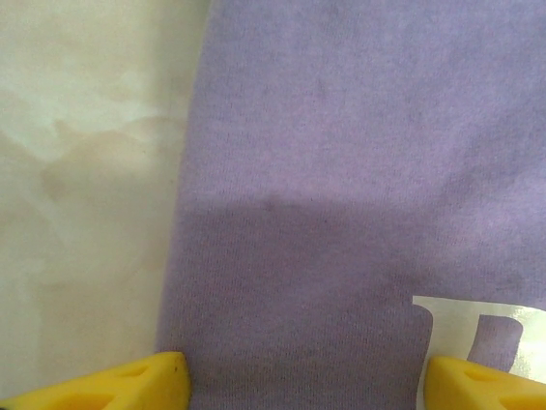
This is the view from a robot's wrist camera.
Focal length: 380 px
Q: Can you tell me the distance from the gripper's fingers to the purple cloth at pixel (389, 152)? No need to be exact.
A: ~0.06 m
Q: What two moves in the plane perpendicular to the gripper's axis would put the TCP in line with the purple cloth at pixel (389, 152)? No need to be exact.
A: right: 0.02 m and up: 0.05 m
